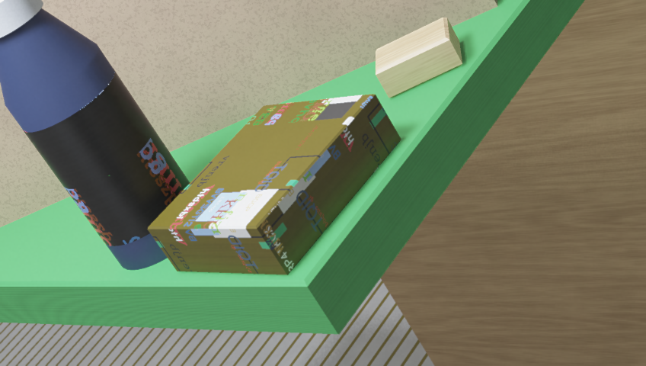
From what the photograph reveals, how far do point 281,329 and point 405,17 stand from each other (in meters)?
0.185

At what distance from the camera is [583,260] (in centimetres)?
147.8

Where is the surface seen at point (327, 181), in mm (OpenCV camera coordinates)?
(2, 0, 555)

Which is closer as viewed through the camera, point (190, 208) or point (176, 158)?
point (190, 208)

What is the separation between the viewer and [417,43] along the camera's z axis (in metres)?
0.622

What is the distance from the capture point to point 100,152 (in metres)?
0.584

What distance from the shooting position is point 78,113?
22.66 inches

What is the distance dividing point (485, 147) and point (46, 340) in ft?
4.443

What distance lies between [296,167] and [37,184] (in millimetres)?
234

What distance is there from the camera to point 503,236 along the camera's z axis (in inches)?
60.09

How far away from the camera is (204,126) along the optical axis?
0.705 metres

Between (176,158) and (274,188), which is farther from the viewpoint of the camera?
(176,158)

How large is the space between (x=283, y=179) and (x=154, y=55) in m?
0.166

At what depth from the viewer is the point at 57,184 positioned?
0.734 meters

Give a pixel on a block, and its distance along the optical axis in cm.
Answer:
(417, 57), 61.6 cm

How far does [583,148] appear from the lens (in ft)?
4.475

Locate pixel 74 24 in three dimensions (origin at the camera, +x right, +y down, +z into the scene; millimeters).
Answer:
(-127, -81, 681)

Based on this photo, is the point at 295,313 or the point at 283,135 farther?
the point at 283,135
